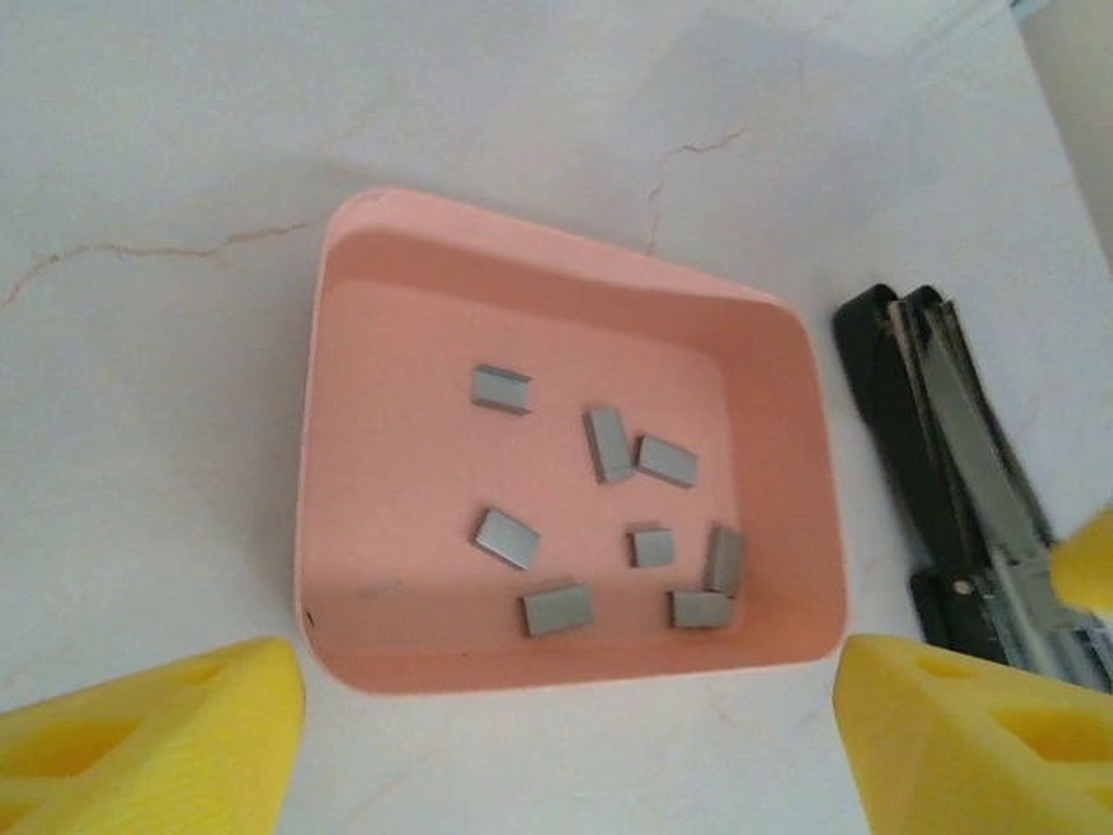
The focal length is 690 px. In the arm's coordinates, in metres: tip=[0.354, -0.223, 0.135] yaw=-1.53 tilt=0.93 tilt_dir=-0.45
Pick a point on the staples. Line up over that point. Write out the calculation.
Staples: at (609, 444)
Going straight down, the gripper lands at: (364, 667)
Offset right in the image: about 0.085 m
Offset up in the image: about 0.075 m
Image right, in the arm's axes = (cos(yaw), sin(yaw)) = (cos(-1.53), sin(-1.53)) = (0.041, -0.999)
Image up, in the arm's axes = (-sin(yaw), cos(yaw)) = (0.999, 0.041)
Move = offset right * image right + offset up * image up = 0.085 * (0.041, -0.999) + 0.075 * (0.999, 0.041) = (0.078, -0.082) m
Goal = tip + move = (0.354, -0.223) + (0.078, -0.082) = (0.432, -0.305) m
Distance to move = sqrt(0.078^2 + (-0.082)^2) = 0.113 m
Lined up before moving (within 0.02 m)? 0.113 >= 0.02, so no
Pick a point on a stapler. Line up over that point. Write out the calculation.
Stapler: at (939, 453)
Going straight down, the gripper lands at: (364, 667)
Offset right in the image: about 0.255 m
Offset up in the image: about 0.089 m
Image right, in the arm's axes = (cos(yaw), sin(yaw)) = (cos(-1.53), sin(-1.53)) = (0.041, -0.999)
Image up, in the arm's axes = (-sin(yaw), cos(yaw)) = (0.999, 0.041)
Move = offset right * image right + offset up * image up = 0.255 * (0.041, -0.999) + 0.089 * (0.999, 0.041) = (0.099, -0.251) m
Goal = tip + move = (0.354, -0.223) + (0.099, -0.251) = (0.453, -0.474) m
Distance to move = sqrt(0.099^2 + (-0.251)^2) = 0.270 m
Lined up before moving (within 0.02 m)? 0.270 >= 0.02, so no
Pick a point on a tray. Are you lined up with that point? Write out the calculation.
Tray: at (574, 305)
Going straight down, the gripper lands at: (364, 667)
Offset right in the image: about 0.068 m
Offset up in the image: about 0.123 m
Image right, in the arm's axes = (cos(yaw), sin(yaw)) = (cos(-1.53), sin(-1.53)) = (0.041, -0.999)
Image up, in the arm's axes = (-sin(yaw), cos(yaw)) = (0.999, 0.041)
Move = offset right * image right + offset up * image up = 0.068 * (0.041, -0.999) + 0.123 * (0.999, 0.041) = (0.126, -0.063) m
Goal = tip + move = (0.354, -0.223) + (0.126, -0.063) = (0.480, -0.286) m
Distance to move = sqrt(0.126^2 + (-0.063)^2) = 0.141 m
Lined up (within 0.02 m)? 0.141 >= 0.02, so no
